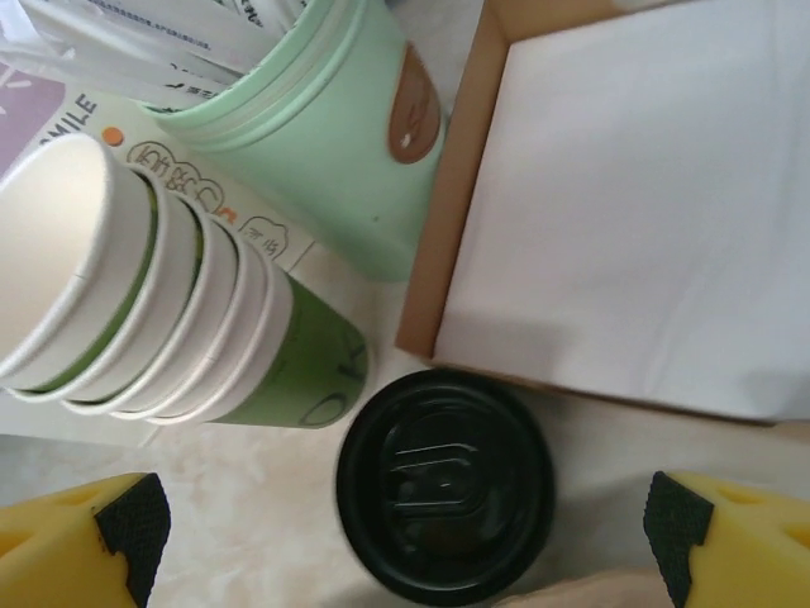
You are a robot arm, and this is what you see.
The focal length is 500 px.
[request] If you flipped this picture across its horizontal axis, on which side of the stacked cups at (152, 304) would the tall cup at (342, 139) be: right or left?
[reply] Right.
[request] Would it be wrong to deny that the takeout coffee at (443, 481) is to the left of the stacked cups at (152, 304), from the camera's perspective?
[reply] No.
